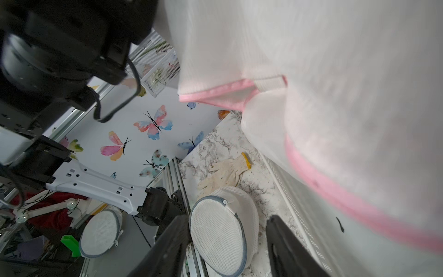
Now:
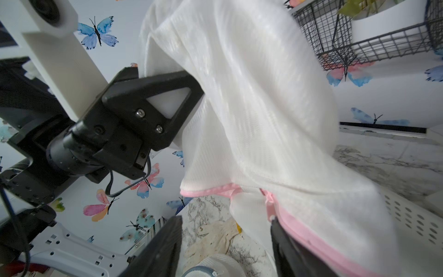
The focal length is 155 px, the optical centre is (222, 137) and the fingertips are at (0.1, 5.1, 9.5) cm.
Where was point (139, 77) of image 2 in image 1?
out of view
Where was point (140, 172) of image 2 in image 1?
[120, 71]
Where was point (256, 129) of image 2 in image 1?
out of view
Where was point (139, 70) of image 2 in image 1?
out of view
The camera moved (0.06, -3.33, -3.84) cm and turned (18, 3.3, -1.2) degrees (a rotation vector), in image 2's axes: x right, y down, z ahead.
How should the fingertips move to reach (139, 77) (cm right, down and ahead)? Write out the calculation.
In image 1: out of view, so can't triangulate
Estimated depth ≈ 12.1 cm
Right of the camera ≈ -6.6 cm
Down from the camera ≈ -4.4 cm
Offset = (right, down, depth) − fingertips = (-6.6, -4.4, 12.1) − (0.1, 5.1, 9.5) = (-6.7, -9.5, 2.6) cm
Would closing now pinch that exact spot? no
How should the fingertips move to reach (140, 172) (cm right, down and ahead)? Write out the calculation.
In image 1: (120, 71)
Lens distortion: small, but non-square pixels can throw off triangulation
Estimated depth ≈ 13.6 cm
Right of the camera ≈ -7.2 cm
Down from the camera ≈ 2.8 cm
Offset = (right, down, depth) − fingertips = (-7.2, 2.8, 13.6) − (0.1, 5.1, 9.5) = (-7.3, -2.3, 4.1) cm
Would closing now pinch that exact spot? no
